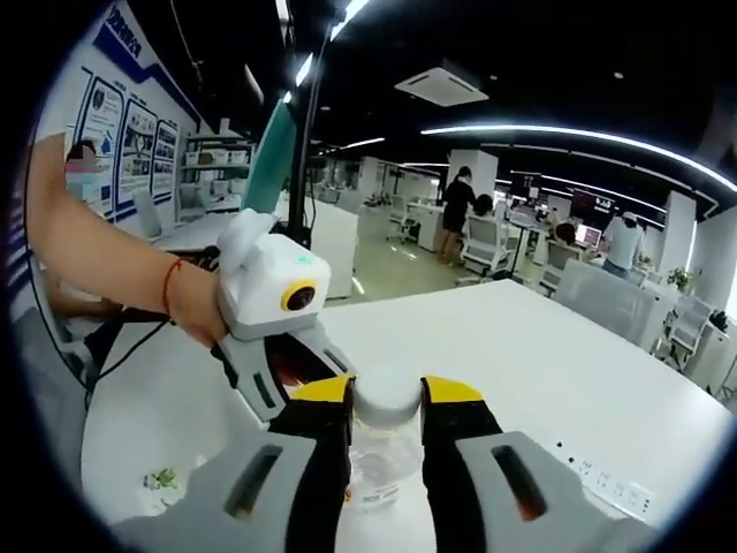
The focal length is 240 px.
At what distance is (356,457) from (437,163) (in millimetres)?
5451

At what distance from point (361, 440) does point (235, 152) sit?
452.2 cm

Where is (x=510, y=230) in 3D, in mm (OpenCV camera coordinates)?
(1872, -548, 3150)

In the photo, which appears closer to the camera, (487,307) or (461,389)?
(461,389)

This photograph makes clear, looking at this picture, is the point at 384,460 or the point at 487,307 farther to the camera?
the point at 487,307

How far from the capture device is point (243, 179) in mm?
3475

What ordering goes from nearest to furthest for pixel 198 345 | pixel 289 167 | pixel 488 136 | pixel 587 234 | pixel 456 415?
pixel 456 415 < pixel 198 345 < pixel 289 167 < pixel 587 234 < pixel 488 136

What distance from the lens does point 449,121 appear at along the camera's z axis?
3.88m

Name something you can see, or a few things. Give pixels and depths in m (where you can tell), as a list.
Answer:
- cap [387, 393]: 0.099 m
- power strip [606, 479]
- small green scrap [156, 478]
- clear bottle [374, 472]

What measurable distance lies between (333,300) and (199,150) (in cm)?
359.3

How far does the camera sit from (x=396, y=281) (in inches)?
105.35

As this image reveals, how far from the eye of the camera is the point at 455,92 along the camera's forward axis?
2486mm

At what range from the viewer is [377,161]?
4.74 meters

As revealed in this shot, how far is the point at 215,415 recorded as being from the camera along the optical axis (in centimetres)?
20.0

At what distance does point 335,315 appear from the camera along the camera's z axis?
1.575 feet

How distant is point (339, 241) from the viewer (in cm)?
190.6

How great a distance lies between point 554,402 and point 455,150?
5176 millimetres

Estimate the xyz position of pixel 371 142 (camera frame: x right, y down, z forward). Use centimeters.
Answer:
(-21.7, -264.7, 459.8)
